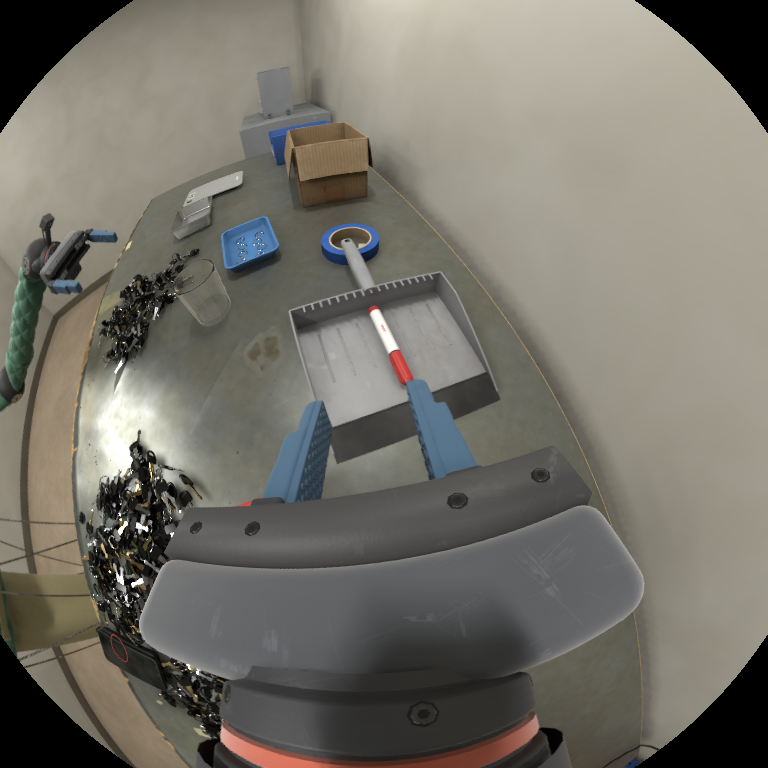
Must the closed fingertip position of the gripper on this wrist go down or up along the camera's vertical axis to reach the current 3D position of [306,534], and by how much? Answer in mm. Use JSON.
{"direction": "down", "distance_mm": 22}

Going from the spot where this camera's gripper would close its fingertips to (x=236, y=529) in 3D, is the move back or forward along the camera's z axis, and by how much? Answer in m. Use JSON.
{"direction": "back", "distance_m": 0.095}

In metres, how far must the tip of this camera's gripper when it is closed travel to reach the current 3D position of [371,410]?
0.20

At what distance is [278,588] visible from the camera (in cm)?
4.1

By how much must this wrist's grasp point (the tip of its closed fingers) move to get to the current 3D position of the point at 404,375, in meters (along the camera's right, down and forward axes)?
(0.036, -0.023, 0.206)

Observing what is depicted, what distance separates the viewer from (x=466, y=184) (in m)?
0.42

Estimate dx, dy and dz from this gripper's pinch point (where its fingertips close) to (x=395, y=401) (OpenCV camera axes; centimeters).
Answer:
(2.4, 1.1, 20.9)

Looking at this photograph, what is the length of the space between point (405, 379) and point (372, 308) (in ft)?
0.42

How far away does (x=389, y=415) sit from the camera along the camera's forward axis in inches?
13.79

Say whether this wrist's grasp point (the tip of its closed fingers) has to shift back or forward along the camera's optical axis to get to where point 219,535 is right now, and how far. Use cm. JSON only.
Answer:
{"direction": "back", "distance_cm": 9.6}

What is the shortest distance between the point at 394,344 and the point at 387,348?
0.01 m

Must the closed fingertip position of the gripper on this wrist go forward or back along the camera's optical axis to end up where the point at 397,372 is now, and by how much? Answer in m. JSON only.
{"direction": "forward", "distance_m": 0.215}

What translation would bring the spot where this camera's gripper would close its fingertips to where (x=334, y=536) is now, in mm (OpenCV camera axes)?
(-2, 21, -99)

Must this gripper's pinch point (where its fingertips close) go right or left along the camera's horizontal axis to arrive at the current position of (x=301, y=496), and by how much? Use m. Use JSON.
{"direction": "left", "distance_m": 0.020}

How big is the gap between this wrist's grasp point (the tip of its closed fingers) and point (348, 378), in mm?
225

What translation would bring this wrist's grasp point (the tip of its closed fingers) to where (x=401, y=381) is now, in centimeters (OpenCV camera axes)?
(3.2, -1.6, 20.9)

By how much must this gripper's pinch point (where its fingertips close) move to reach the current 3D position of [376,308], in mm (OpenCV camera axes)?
(-2, -127, 256)

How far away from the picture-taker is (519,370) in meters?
0.40

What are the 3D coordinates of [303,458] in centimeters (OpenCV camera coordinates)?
(-3.2, 2.9, 10.3)
